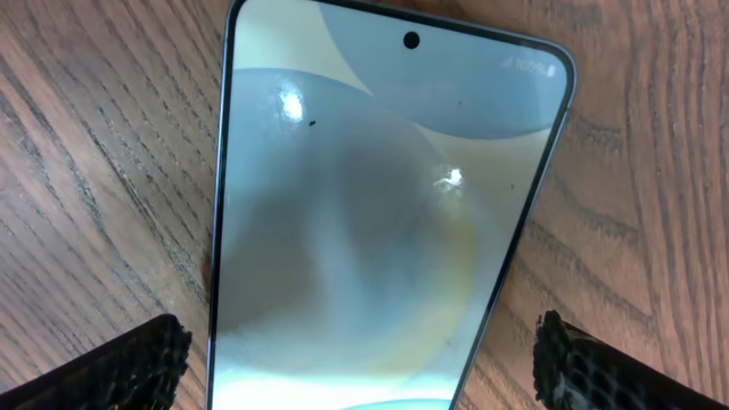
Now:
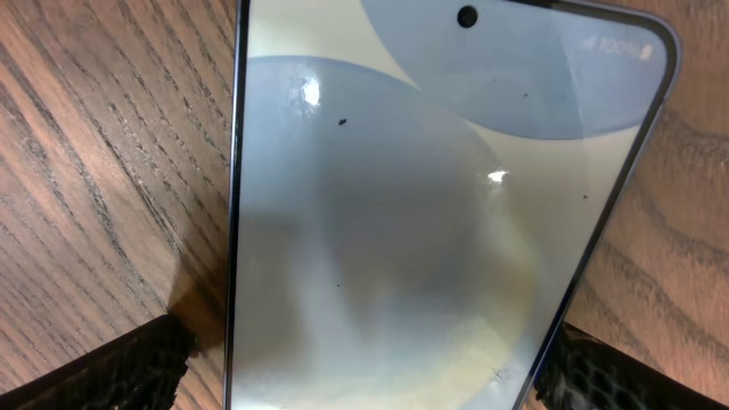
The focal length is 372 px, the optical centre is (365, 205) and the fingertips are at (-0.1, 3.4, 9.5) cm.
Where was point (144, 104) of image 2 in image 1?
[128, 107]
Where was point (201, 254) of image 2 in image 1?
[180, 238]
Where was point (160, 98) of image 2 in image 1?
[142, 102]
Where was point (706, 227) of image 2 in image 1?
[610, 204]
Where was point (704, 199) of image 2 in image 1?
[605, 181]
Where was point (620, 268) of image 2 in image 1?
[544, 241]
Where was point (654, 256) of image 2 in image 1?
[570, 231]
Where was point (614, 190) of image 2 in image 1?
[535, 180]
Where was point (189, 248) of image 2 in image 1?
[169, 234]
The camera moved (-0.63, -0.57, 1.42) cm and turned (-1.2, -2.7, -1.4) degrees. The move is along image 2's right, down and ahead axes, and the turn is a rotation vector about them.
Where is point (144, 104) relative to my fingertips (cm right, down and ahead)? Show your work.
Same point in image 1: (128, 107)
Lens distortion: small
With the camera's turn undone = (128, 107) rotated by (1.2, 2.7, 1.4) degrees = (153, 96)
Disparity in x = 153 − 144 = 9 px, too small to triangulate
Depth by eye ≈ 7.6 cm
Right of the camera = (x − centre x) × depth / focal length = (144 − 365) × 7.6 / 372 = -4.5 cm
Down from the camera = (y − centre y) × depth / focal length = (104 − 205) × 7.6 / 372 = -2.1 cm
Offset = (right, down, depth) − fingertips = (-4.5, -2.1, 7.6) − (-0.1, 3.4, 9.5) = (-4.4, -5.5, -1.9) cm
Between the fingers? no
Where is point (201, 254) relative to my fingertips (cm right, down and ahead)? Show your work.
Same point in image 1: (180, 238)
Lens distortion: small
With the camera's turn undone = (180, 238) rotated by (1.2, 2.7, 1.4) degrees = (201, 225)
Disparity in y = 225 − 254 = -29 px
Pixels from centre = 225 − 205 = 20 px
Depth = (focal length × move down − pixels from centre × move ahead) / disparity = (372 × (-0.57) − 20 × 1.42) / (-29) = (-212.04 − 28.4) / (-29) = -240.44 / (-29) = 8.3 cm
Right of the camera = (x − centre x) × depth / focal length = (201 − 365) × 8.3 / 372 = -3.7 cm
Down from the camera = (y − centre y) × depth / focal length = (254 − 205) × 8.3 / 372 = 1.1 cm
Offset = (right, down, depth) − fingertips = (-3.7, 1.1, 8.3) − (-0.1, 3.4, 9.5) = (-3.6, -2.3, -1.2) cm
Between the fingers? no
